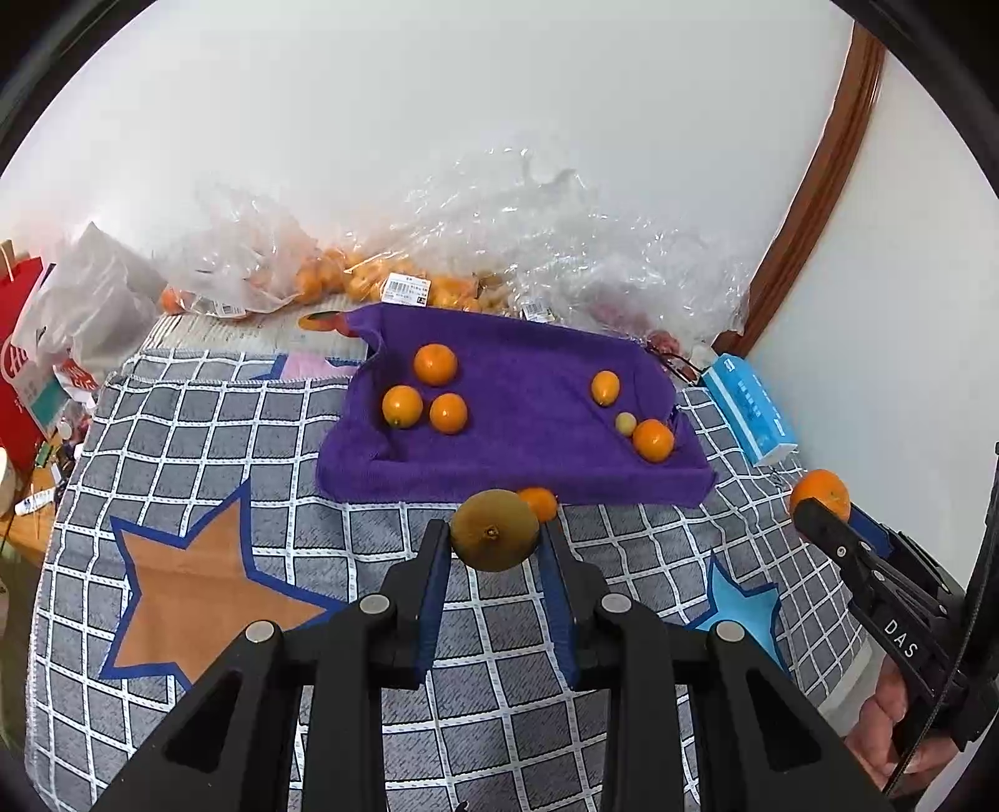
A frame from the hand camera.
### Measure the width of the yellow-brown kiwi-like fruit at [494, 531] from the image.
26 mm

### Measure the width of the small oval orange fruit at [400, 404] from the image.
32 mm

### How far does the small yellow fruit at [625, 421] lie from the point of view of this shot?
378 mm

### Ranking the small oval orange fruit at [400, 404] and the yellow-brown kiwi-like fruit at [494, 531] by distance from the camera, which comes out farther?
the small oval orange fruit

